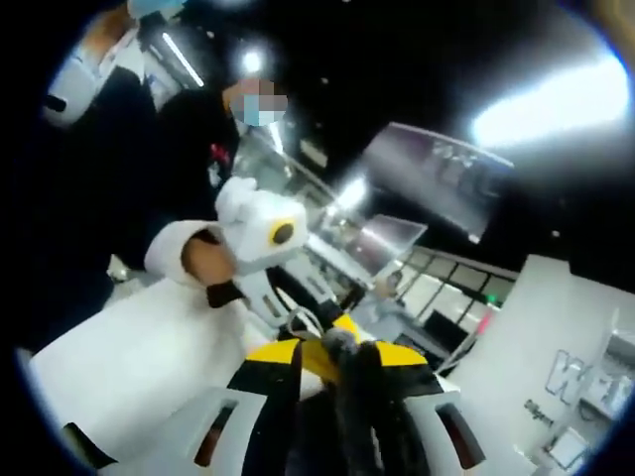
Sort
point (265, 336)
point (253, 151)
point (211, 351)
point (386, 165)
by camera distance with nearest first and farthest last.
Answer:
point (211, 351)
point (265, 336)
point (386, 165)
point (253, 151)

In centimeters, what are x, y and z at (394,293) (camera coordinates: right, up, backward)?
(94.1, -69.7, -300.0)

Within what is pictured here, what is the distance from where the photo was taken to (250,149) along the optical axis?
4931mm

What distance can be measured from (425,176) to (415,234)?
23.7 cm

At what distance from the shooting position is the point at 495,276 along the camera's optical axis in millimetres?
3055

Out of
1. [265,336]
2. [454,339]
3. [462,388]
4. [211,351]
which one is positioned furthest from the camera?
[454,339]

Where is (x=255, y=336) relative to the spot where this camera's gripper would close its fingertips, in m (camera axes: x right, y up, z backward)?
(-0.109, -0.060, -0.112)

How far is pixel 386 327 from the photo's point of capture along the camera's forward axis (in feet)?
7.234

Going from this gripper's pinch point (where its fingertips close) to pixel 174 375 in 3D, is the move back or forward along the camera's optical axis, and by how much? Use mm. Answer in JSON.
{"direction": "back", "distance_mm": 24}

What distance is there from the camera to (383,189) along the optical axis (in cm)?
76.1

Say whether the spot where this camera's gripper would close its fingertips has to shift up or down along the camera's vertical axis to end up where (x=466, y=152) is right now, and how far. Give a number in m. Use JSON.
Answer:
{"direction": "up", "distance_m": 0.399}

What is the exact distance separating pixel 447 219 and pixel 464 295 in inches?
150.27

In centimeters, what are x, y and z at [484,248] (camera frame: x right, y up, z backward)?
(301.6, -3.8, -335.3)

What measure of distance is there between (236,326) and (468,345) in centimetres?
278.7

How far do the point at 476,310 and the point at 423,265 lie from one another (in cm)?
220.8

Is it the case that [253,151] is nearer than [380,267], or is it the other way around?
[380,267]

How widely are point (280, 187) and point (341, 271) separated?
17.146 ft

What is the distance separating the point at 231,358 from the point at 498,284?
4202mm

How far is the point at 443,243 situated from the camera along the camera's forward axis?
464.0cm

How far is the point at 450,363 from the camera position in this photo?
6.659 feet

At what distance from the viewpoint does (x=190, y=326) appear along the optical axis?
165mm

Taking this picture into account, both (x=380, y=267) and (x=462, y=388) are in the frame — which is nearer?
(x=380, y=267)

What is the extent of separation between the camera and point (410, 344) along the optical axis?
208.4 centimetres

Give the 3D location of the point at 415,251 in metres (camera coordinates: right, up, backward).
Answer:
(2.408, -0.142, -5.727)

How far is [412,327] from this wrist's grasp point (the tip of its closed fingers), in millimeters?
2357

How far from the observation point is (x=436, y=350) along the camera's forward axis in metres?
2.111
